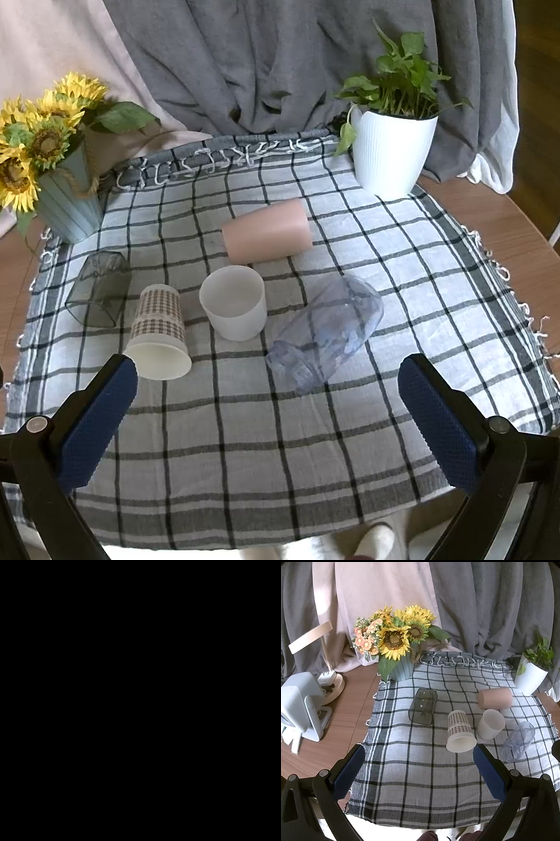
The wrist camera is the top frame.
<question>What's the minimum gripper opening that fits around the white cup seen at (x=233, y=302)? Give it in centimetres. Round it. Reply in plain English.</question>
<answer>That'd be about 7 cm.</answer>
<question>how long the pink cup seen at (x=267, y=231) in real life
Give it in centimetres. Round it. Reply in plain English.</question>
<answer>I'd put the pink cup seen at (x=267, y=231) at 11 cm.</answer>
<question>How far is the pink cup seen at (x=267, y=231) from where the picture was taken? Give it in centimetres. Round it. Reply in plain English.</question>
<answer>Depth: 40 cm.</answer>
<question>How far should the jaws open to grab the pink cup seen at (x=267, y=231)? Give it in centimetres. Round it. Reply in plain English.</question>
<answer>Around 7 cm across.</answer>
